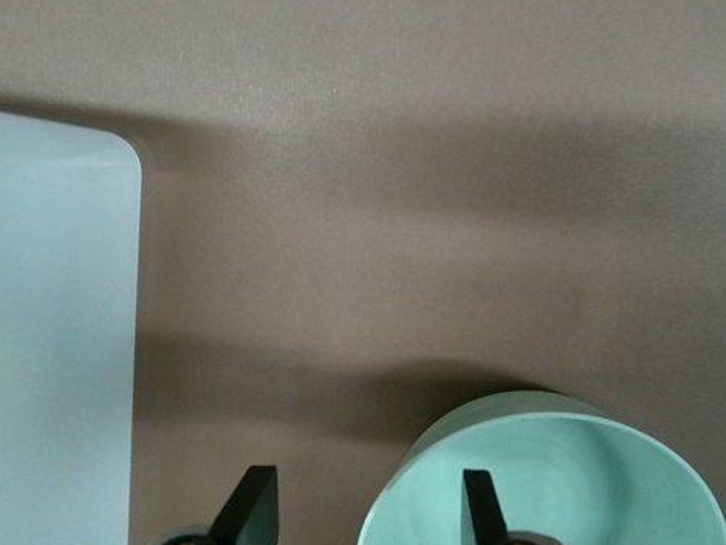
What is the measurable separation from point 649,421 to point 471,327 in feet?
0.252

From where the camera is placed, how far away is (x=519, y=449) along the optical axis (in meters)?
0.219

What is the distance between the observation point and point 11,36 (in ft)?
0.691

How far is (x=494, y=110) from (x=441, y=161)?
24mm

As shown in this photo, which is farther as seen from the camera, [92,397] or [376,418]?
[376,418]

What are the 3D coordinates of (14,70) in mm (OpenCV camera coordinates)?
(-117, -68, 213)

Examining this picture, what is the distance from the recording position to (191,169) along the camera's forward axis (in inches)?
8.41

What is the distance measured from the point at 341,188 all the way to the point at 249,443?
4.10 inches

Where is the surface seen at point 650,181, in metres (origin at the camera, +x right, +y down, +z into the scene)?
(0.098, -0.031, 0.198)

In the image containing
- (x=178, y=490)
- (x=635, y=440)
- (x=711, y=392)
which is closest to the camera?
(x=635, y=440)

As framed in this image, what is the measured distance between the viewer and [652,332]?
208 millimetres

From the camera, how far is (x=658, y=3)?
187 mm

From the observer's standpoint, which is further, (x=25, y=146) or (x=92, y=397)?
(x=92, y=397)

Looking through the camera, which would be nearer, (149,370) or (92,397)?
(92,397)

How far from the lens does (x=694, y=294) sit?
0.669ft

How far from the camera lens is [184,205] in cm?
21.6

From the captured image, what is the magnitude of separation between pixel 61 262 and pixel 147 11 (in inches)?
3.67

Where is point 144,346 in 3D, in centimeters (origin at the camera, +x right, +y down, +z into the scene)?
(-8.1, 2.8, 22.8)

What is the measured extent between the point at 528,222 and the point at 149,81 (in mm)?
137

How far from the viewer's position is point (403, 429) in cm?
22.5

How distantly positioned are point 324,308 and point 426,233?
0.046m

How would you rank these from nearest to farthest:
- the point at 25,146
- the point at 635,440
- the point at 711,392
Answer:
the point at 25,146, the point at 635,440, the point at 711,392

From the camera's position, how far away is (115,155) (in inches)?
7.70
